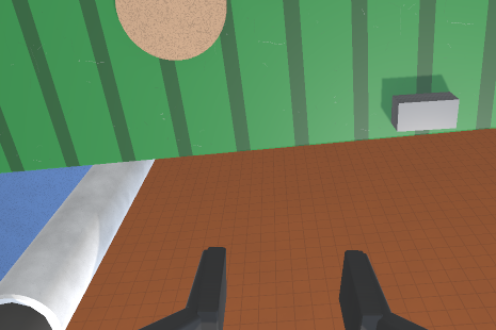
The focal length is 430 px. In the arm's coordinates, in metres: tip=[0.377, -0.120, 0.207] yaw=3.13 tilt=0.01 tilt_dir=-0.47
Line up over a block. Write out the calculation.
Block: at (425, 111)
Where the gripper would land: (275, 85)
Offset right in the picture ≈ 0.125 m
Offset up in the picture ≈ -0.012 m
Picture right, in the arm's axes = (cos(yaw), sin(yaw)) = (cos(3.13), sin(3.13)) = (-1.000, 0.012)
Picture up, in the arm's axes = (-sin(yaw), cos(yaw)) = (-0.012, -1.000)
Move = offset right × picture right + offset up × picture up = 0.125 × (-1.000, 0.012) + (-0.012) × (-0.012, -1.000) = (-0.125, 0.013) m
Target = tip + move = (0.377, -0.120) + (-0.125, 0.013) = (0.252, -0.107) m
Distance to move = √((-0.125)² + 0.013²) = 0.126 m
Already lined up (within 0.02 m)? 0.126 ≥ 0.02, so no
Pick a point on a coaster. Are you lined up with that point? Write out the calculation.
Coaster: at (171, 2)
Where the gripper would land: (275, 85)
Offset right in the picture ≈ -0.086 m
Offset up in the picture ≈ 0.067 m
Picture right, in the arm's axes = (cos(yaw), sin(yaw)) = (cos(3.13), sin(3.13)) = (-1.000, 0.012)
Picture up, in the arm's axes = (-sin(yaw), cos(yaw)) = (-0.012, -1.000)
Move = offset right × picture right + offset up × picture up = -0.086 × (-1.000, 0.012) + 0.067 × (-0.012, -1.000) = (0.085, -0.068) m
Target = tip + move = (0.377, -0.120) + (0.085, -0.068) = (0.462, -0.188) m
Distance to move = √(0.085² + (-0.068)²) = 0.109 m
Lined up (within 0.02 m)? 0.109 ≥ 0.02, so no
